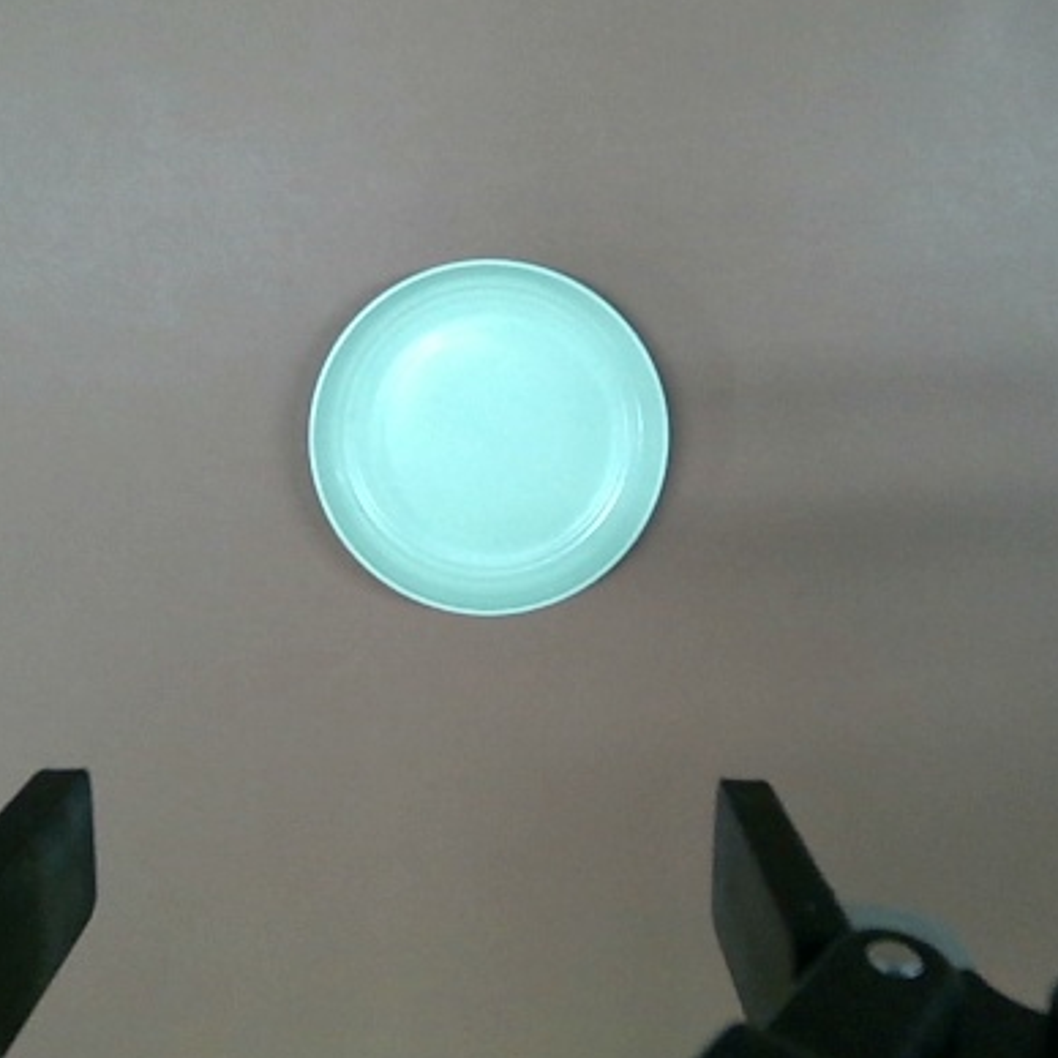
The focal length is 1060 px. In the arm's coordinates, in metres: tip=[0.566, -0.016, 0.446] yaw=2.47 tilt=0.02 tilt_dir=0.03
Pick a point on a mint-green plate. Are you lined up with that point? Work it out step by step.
Mint-green plate: at (492, 421)
Going straight down, the gripper lands at: (465, 463)
Gap right in the picture ≈ 0.016 m
Gap up in the picture ≈ 0.024 m
Picture right, in the arm's axes = (cos(yaw), sin(yaw)) = (cos(2.47), sin(2.47)) = (-0.783, 0.622)
Picture up, in the arm's axes = (-sin(yaw), cos(yaw)) = (-0.622, -0.783)
Move = gap right * picture right + gap up * picture up = 0.016 * (-0.783, 0.622) + 0.024 * (-0.622, -0.783) = (-0.027, -0.009) m
New position = tip + move = (0.566, -0.016) + (-0.027, -0.009) = (0.539, -0.025) m
Distance to move = sqrt((-0.027)^2 + (-0.009)^2) = 0.028 m
Lined up (within 0.02 m)? 0.028 >= 0.02, so no
